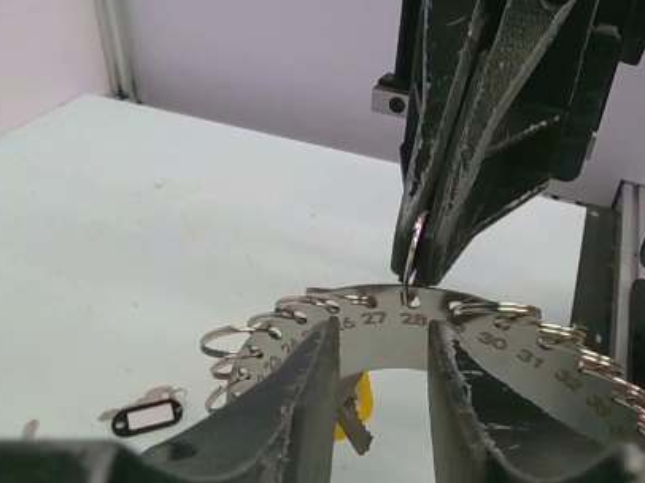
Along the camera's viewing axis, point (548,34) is one hundred fifty-seven millimetres out.
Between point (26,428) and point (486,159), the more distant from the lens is point (26,428).
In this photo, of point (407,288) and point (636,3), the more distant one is point (636,3).
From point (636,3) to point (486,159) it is seventy millimetres.
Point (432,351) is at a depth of one hundred twenty-four millimetres.
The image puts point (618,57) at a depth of one hundred eighty-three millimetres.
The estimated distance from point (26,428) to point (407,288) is three hundred ninety-three millimetres.
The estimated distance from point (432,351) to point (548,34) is ninety-one millimetres.
